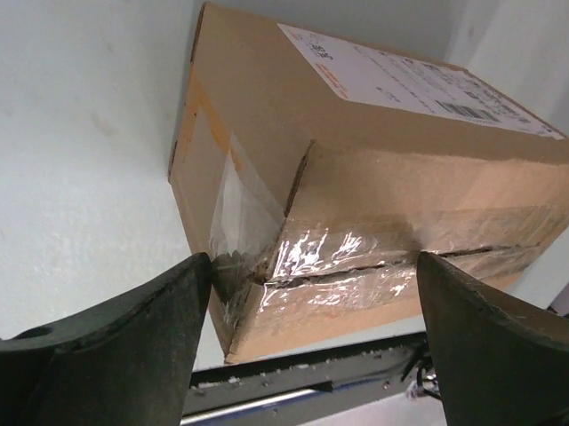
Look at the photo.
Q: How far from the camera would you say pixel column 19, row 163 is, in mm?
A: Looks like 188 millimeters.
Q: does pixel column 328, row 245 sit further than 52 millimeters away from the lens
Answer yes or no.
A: Yes
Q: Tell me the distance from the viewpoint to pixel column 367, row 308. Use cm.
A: Close to 15.5 centimeters.
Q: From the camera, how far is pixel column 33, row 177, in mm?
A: I'd say 194 millimeters.
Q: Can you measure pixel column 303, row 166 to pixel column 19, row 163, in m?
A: Just about 0.158 meters.
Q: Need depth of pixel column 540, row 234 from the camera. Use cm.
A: About 17.8 centimeters.
